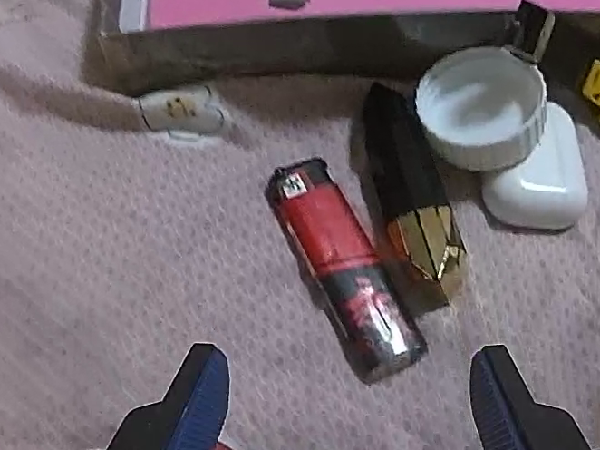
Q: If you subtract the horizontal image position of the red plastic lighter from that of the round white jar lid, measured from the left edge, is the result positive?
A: Yes
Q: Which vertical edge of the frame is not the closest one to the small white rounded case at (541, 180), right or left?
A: Left
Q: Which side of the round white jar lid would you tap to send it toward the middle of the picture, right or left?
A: Right
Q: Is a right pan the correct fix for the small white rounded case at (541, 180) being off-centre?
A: Yes
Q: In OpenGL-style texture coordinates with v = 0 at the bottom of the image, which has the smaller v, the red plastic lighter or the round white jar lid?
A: The red plastic lighter
